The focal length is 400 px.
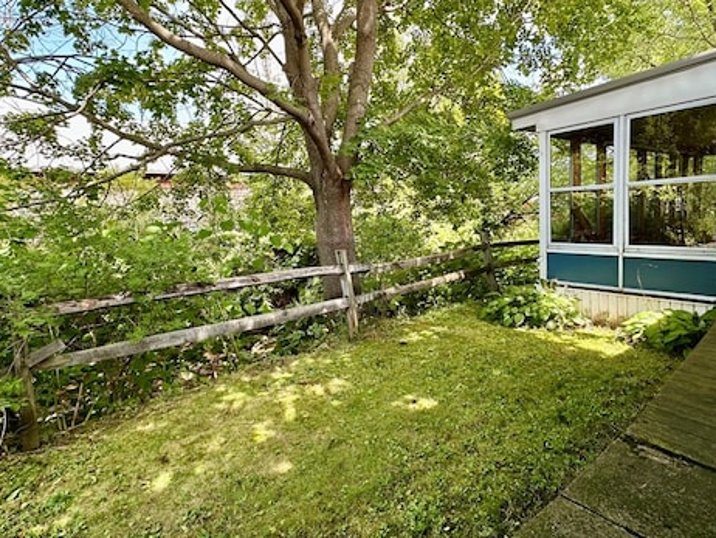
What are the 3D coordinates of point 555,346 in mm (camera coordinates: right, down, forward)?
(2075, 796, 4133)

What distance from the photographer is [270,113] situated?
545cm

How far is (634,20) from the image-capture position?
7.27 metres

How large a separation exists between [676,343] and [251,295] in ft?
14.7

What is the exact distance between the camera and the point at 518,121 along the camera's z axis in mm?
5387

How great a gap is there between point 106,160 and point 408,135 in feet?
11.9

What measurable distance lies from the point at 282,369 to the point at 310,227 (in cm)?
359

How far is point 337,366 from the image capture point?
405cm

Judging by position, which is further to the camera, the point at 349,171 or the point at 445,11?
the point at 445,11

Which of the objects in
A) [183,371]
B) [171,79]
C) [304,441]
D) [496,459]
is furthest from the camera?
[171,79]

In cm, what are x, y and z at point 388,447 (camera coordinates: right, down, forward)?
(20, 112, 261)

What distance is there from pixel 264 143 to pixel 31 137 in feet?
11.2

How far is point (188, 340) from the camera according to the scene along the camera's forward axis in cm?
356

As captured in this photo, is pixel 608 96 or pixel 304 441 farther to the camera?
pixel 608 96

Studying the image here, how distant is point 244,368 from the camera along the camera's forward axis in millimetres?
4236

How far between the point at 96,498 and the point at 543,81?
29.4 ft

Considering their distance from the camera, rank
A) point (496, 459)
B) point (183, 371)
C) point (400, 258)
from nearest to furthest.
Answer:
point (496, 459)
point (183, 371)
point (400, 258)

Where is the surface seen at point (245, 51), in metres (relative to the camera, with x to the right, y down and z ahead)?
(-1.84, -3.61, 6.49)

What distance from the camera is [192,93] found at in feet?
17.3

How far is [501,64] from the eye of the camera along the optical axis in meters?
6.82

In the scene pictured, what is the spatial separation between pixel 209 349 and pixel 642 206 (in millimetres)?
4958

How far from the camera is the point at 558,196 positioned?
16.9ft

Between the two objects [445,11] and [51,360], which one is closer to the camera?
[51,360]
